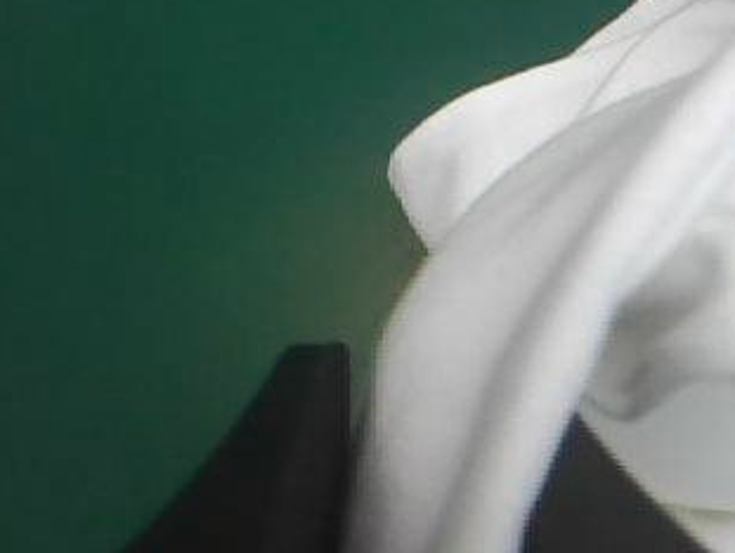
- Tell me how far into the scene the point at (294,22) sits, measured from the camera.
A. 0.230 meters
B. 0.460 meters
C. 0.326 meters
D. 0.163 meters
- C
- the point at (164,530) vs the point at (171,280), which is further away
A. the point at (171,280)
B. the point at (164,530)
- A
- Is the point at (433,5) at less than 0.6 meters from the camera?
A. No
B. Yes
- B
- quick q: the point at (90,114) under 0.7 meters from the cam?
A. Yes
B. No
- A
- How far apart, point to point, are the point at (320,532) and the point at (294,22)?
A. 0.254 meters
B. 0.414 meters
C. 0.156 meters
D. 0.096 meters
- A
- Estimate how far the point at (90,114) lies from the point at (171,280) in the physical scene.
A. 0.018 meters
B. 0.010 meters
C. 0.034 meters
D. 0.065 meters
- D
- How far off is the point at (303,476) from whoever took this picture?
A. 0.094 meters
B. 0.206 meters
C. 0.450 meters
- A
